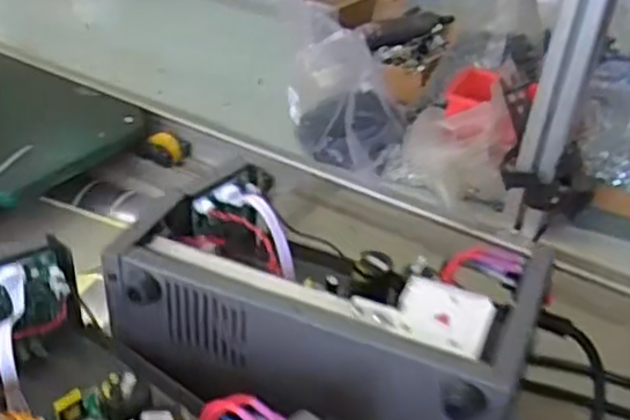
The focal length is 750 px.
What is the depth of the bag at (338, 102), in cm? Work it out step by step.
Endpoints: (315, 42), (376, 175)
Actual span ~ 16.8 cm
Span in pixels = sqrt((376 - 315)**2 + (175 - 42)**2) = 146 px
Distance = focal length * actual span / span in pixels = 750 * 16.8 / 146 = 86.3 cm
